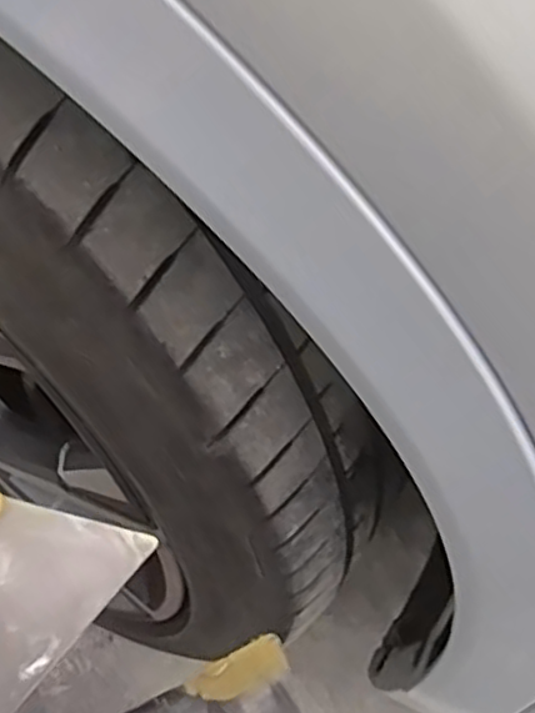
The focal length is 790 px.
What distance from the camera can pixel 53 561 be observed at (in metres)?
0.219

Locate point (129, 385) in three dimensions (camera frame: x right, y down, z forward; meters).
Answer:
(-0.057, 0.013, 0.316)

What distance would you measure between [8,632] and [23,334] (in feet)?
0.445

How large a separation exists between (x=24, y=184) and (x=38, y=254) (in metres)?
0.025

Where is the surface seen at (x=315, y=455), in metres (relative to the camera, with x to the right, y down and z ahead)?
(0.021, 0.047, 0.367)

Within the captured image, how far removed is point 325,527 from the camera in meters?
0.397

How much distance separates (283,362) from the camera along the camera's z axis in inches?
13.29

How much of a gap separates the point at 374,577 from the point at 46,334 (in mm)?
619

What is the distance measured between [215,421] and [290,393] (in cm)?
3.9

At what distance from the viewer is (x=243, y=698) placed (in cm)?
19.2

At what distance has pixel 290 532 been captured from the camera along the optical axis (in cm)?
37.4

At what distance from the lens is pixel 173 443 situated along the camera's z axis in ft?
1.103

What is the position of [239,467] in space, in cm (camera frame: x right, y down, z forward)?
(-1.3, 4.9, 33.8)

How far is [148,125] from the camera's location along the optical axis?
208mm

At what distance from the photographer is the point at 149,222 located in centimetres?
29.8

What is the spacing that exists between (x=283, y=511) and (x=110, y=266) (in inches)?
5.67

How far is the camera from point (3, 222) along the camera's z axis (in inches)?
11.26

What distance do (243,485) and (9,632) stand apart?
14.5 cm
